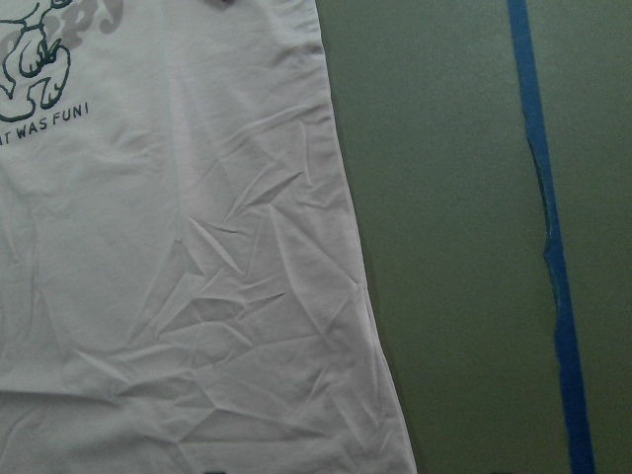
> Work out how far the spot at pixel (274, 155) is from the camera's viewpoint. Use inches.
12 inches
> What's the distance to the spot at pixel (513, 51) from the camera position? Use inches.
10 inches
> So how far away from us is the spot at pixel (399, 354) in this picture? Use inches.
10 inches
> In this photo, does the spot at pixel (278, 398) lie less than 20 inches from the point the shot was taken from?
yes
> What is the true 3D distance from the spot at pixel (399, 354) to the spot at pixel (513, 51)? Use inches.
7 inches
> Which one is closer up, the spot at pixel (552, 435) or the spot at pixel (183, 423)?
the spot at pixel (552, 435)
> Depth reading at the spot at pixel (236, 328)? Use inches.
11 inches
